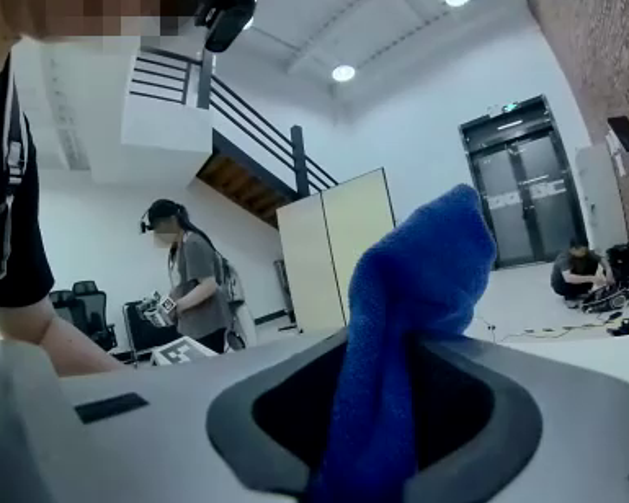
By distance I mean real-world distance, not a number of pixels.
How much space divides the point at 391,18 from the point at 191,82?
14.852 feet

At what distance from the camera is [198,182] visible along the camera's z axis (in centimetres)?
422.5

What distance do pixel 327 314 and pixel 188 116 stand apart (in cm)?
303.3

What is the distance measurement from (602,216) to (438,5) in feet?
18.044

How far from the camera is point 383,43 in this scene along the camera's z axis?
15.412ft

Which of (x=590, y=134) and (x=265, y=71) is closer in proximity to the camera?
(x=590, y=134)

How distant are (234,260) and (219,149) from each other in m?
1.923

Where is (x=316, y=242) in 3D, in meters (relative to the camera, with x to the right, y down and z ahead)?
(0.017, -0.109, 3.098)

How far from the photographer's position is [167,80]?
2.822 metres

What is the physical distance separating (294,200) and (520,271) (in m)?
4.272

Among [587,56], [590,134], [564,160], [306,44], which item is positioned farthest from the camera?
[306,44]

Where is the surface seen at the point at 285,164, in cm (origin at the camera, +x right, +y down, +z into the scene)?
(-51.6, -140.0, 392.4)

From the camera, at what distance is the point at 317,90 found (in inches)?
238.37

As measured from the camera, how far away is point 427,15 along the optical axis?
3673 millimetres

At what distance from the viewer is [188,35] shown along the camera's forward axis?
389.7 cm

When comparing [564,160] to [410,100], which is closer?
[564,160]

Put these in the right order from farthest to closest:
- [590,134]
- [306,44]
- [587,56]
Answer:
[306,44], [590,134], [587,56]

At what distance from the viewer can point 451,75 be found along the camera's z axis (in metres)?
3.969

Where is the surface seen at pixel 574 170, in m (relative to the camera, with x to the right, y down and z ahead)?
(4.398, -1.261, 2.587)

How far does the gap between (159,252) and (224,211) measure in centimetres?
130.8

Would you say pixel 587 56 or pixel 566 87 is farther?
pixel 566 87

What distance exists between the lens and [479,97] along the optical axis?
3639 millimetres

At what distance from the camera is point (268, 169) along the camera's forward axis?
4.176m
